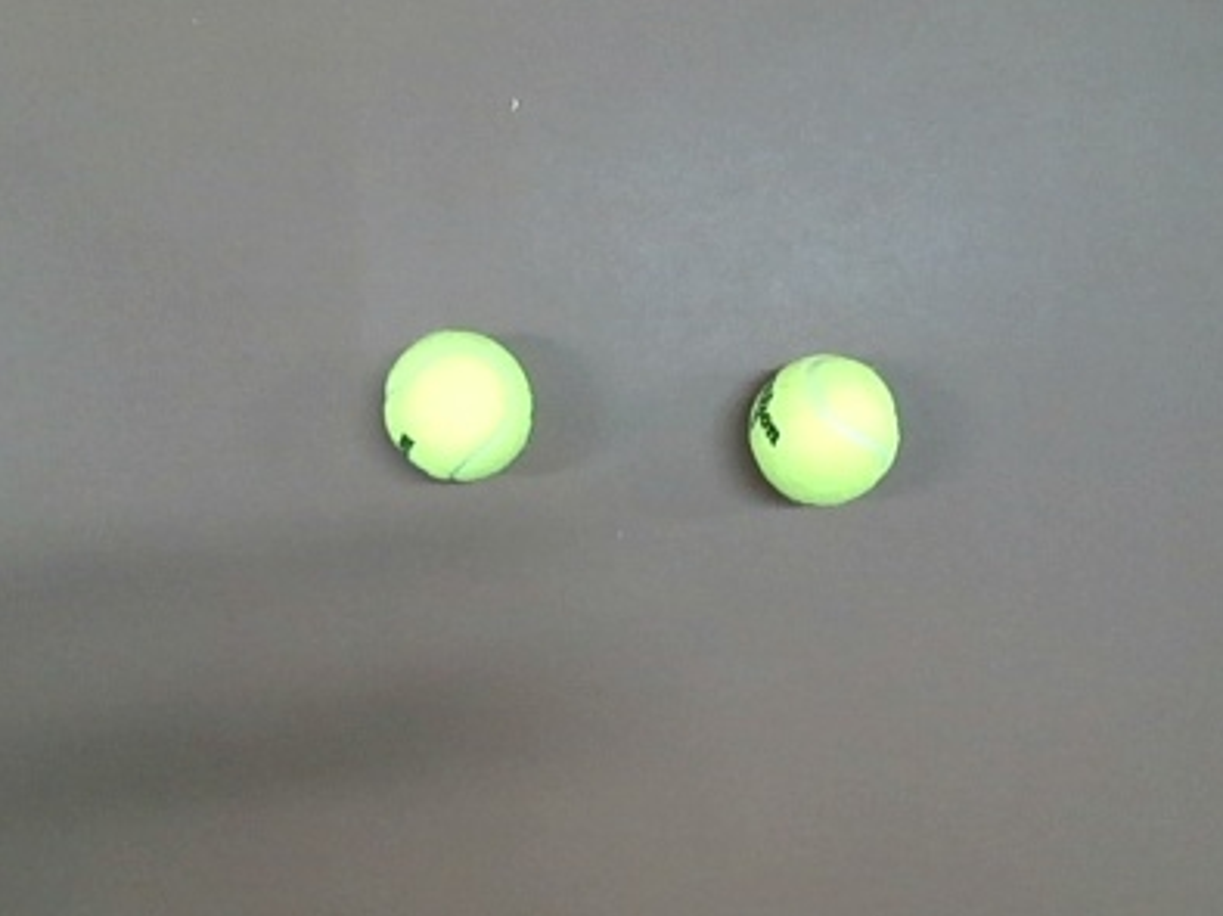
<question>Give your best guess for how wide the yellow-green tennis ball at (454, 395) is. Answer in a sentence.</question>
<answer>I'd put it at 6.4 cm.</answer>
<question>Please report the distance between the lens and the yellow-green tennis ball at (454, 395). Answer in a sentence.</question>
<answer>It's roughly 52.0 cm from the lens.</answer>
